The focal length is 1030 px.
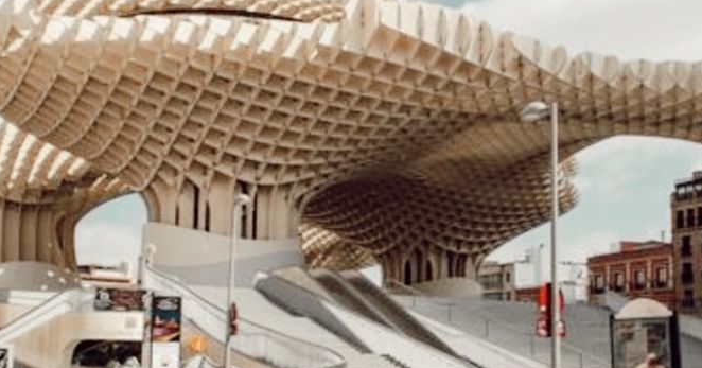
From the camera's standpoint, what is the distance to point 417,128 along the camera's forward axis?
62409 mm

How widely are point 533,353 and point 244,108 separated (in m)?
20.8

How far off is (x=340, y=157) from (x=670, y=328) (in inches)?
1851

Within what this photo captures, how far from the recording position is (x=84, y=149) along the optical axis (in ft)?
209

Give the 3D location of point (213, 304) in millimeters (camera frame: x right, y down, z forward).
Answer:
(-6002, 5305, 45753)

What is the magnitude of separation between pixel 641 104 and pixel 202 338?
103ft

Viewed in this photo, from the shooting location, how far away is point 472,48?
53.5 meters

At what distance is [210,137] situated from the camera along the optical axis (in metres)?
60.8

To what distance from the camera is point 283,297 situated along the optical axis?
188 ft

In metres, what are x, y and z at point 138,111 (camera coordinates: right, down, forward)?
(-11.82, -4.03, 58.34)

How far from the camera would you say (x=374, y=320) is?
2283 inches

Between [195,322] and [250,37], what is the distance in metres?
17.4

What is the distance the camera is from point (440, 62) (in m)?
54.1

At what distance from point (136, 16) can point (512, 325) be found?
92.5 feet

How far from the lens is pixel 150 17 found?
5362 cm

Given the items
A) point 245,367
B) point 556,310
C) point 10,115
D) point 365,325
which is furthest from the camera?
point 10,115

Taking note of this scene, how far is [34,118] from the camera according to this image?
60.5m

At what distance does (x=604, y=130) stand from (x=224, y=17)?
24.0 metres

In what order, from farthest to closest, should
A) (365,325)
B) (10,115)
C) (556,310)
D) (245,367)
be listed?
(10,115) > (365,325) > (245,367) > (556,310)

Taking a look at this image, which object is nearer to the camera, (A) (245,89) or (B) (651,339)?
(B) (651,339)

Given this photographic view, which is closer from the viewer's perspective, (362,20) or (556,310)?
(556,310)

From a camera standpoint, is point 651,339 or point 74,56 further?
point 74,56

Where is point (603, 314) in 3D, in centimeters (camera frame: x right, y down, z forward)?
(1657, 855, 6651)
